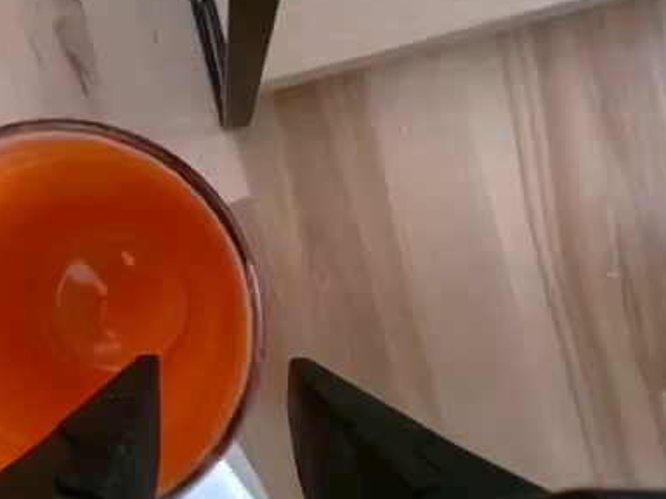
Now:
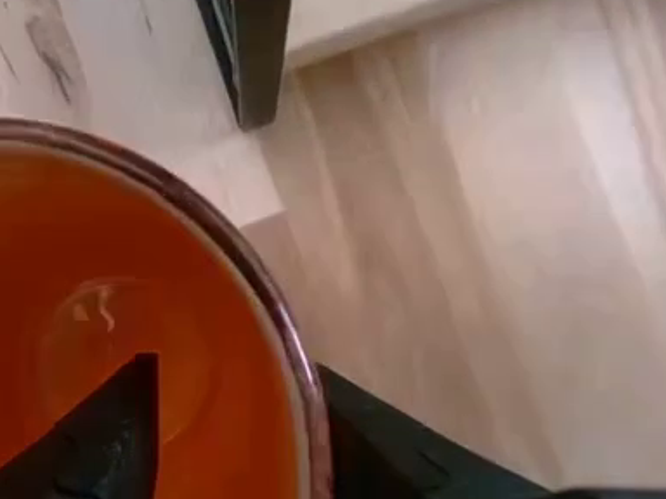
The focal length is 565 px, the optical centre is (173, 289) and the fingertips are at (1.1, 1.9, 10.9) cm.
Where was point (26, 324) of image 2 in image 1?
[49, 270]
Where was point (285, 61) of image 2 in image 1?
[262, 88]
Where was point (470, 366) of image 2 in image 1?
[381, 328]
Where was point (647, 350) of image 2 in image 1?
[510, 332]
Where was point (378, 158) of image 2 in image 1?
[326, 162]
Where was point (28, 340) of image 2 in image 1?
[49, 282]
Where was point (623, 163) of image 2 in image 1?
[508, 191]
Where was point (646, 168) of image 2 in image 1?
[522, 192]
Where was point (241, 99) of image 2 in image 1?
[226, 110]
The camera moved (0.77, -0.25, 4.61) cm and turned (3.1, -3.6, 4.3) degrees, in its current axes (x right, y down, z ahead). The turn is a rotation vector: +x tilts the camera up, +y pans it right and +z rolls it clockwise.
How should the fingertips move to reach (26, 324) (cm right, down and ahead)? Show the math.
Match in image 1: (49, 270)
Lens distortion: small
With the camera's turn undone = (49, 270) rotated by (-3.1, 3.6, -4.3) degrees = (86, 309)
Disparity in x = 86 − 26 = 60 px
Pixels from centre = 86 − 173 = -87 px
Depth = (focal length × move right − pixels from centre × move ahead) / disparity = (565 × 0.77 − (-87) × 4.61) / 60 = (435.05 − (-401.07)) / 60 = 836.12 / 60 = 13.9 cm
Right of the camera = (x − centre x) × depth / focal length = (26 − 173) × 13.9 / 565 = -3.6 cm
Down from the camera = (y − centre y) × depth / focal length = (324 − 289) × 13.9 / 565 = 0.9 cm
Offset = (right, down, depth) − fingertips = (-3.6, 0.9, 13.9) − (1.1, 1.9, 10.9) = (-4.7, -1.0, 3.0) cm
Is that point where the fingertips would close? no
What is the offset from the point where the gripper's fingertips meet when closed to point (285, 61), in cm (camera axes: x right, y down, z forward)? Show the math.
Match in image 1: (262, 88)
Lens distortion: small
With the camera's turn undone = (262, 88) rotated by (-3.1, 3.6, -4.3) degrees = (283, 112)
Disparity in y = 112 − 61 = 51 px
Pixels from centre = 112 − 289 = -177 px
Depth = (focal length × move down − pixels from centre × move ahead) / disparity = (565 × (-0.25) − (-177) × 4.61) / 51 = (-141.25 − (-815.97)) / 51 = 674.72 / 51 = 13.2 cm
Right of the camera = (x − centre x) × depth / focal length = (285 − 173) × 13.2 / 565 = 2.6 cm
Down from the camera = (y − centre y) × depth / focal length = (61 − 289) × 13.2 / 565 = -5.3 cm
Offset = (right, down, depth) − fingertips = (2.6, -5.3, 13.2) − (1.1, 1.9, 10.9) = (1.5, -7.2, 2.3) cm
Is that point where the fingertips would close? no
